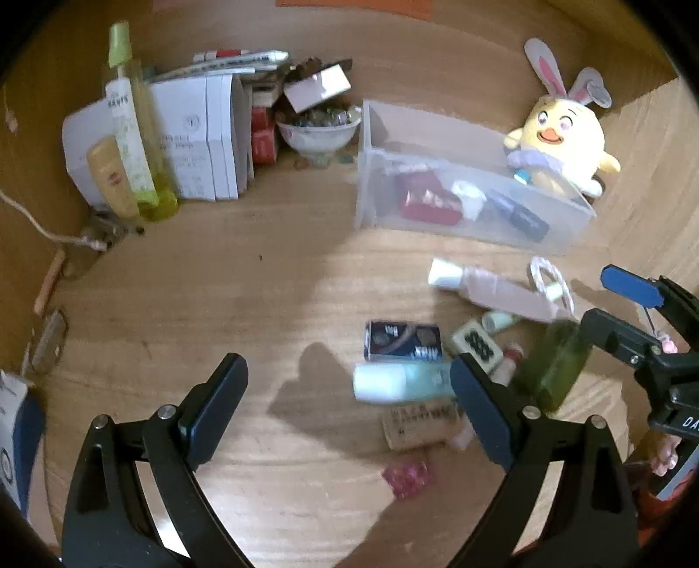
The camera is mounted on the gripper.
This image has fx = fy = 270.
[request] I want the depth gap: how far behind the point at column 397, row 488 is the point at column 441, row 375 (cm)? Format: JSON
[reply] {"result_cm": 3.2}
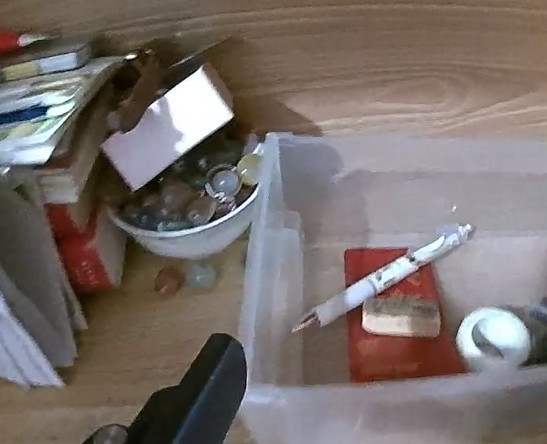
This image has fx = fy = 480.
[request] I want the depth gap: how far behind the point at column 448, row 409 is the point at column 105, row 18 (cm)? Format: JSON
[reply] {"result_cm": 11.1}
